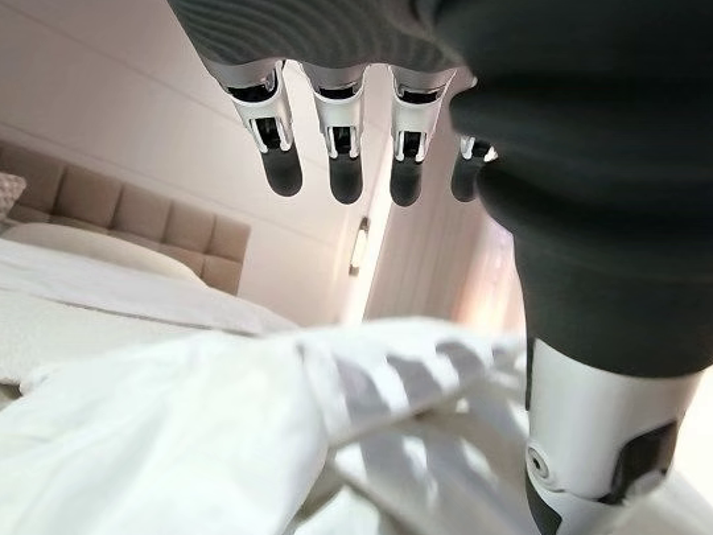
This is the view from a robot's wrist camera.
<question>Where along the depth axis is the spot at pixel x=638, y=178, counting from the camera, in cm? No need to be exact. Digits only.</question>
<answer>5</answer>
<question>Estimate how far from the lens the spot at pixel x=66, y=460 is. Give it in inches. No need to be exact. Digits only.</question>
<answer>6</answer>
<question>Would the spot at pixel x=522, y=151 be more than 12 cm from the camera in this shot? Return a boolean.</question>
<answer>false</answer>
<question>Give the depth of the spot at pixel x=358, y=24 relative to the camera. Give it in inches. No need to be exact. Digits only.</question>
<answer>3</answer>
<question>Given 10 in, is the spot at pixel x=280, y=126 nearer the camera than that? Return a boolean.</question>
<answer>true</answer>
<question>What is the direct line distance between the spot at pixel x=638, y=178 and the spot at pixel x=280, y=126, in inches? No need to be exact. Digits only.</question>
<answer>5</answer>
